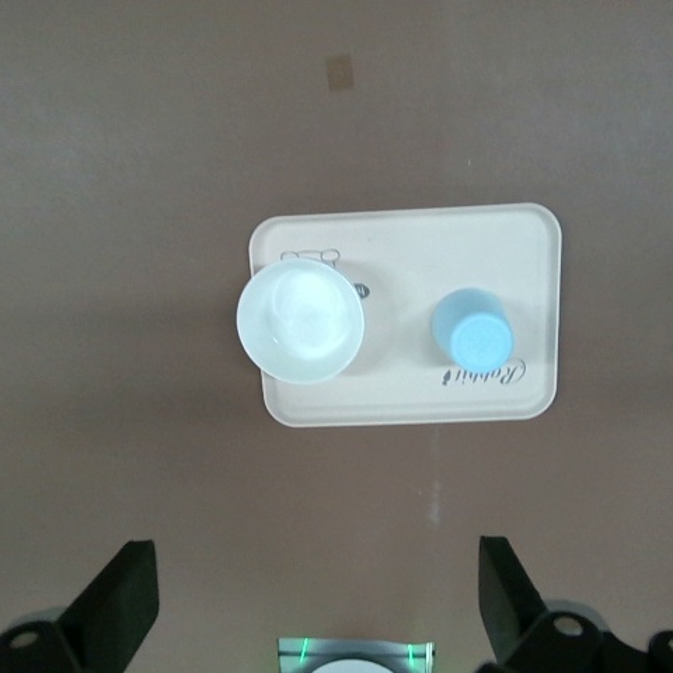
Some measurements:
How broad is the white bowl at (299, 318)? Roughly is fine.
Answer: 5 in
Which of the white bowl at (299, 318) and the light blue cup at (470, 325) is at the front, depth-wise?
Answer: the light blue cup
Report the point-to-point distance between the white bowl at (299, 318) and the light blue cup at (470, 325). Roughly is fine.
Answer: 7 in
